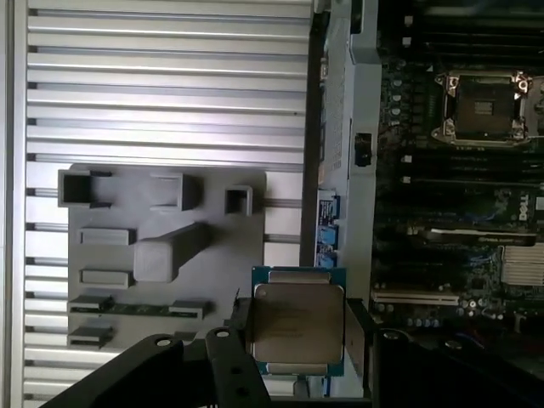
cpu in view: Yep.
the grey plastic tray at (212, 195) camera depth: 370 mm.
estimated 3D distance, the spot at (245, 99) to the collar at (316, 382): Not in the image.
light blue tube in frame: Nope.
